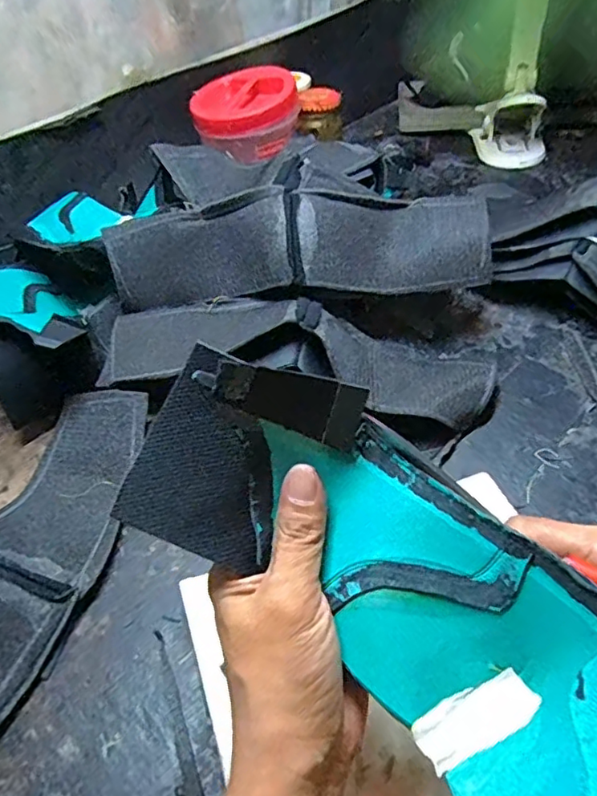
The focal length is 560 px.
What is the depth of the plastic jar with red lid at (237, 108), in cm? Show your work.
Edge pixels: (188, 108), (300, 108)
Real span: about 12.8 cm
Span in the image = 300 - 188 = 112 px
Depth = focal length * real span / span in the image = 560 * 12.8 / 112 = 64.0 cm
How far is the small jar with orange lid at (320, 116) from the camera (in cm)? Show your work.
Edge pixels: (320, 86), (320, 139)
Real span: about 6.5 cm
Span in the image = 139 - 86 = 53 px
Depth = focal length * real span / span in the image = 560 * 6.5 / 53 = 68.7 cm
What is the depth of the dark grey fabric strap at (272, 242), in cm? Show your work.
Edge pixels: (107, 255), (490, 232)
Real span: about 32.5 cm
Span in the image = sqrt((490 - 107)^2 + (255 - 232)^2) = 384 px
Depth = focal length * real span / span in the image = 560 * 32.5 / 384 = 47.4 cm
